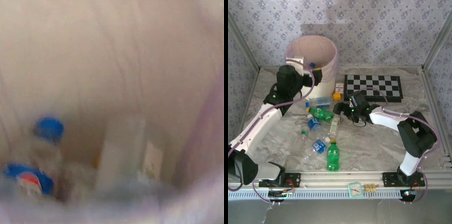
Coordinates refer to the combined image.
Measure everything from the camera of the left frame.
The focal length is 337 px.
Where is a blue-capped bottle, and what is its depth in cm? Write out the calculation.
Pixel: (49, 129)
Edge pixels: (11, 153), (61, 158)
Size in pixels = √((61 − 11)² + (158 − 153)²) = 50 px
True size ≈ 5.4 cm
Distance = focal length × true size / size in pixels = 337 × 5.4 / 50 = 36.4 cm
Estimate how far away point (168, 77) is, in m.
0.348
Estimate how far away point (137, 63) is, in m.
0.362
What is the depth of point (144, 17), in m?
0.330
